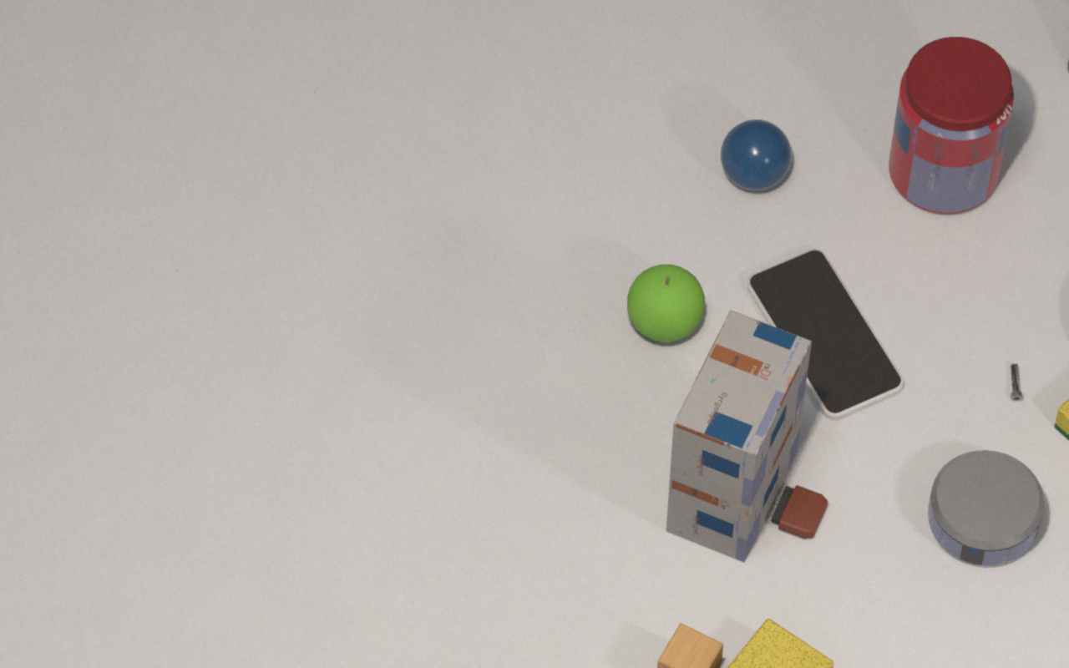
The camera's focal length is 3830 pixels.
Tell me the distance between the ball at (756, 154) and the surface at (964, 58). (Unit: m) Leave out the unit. 0.18
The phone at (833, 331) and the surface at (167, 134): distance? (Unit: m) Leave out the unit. 0.56
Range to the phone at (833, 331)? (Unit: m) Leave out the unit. 2.98
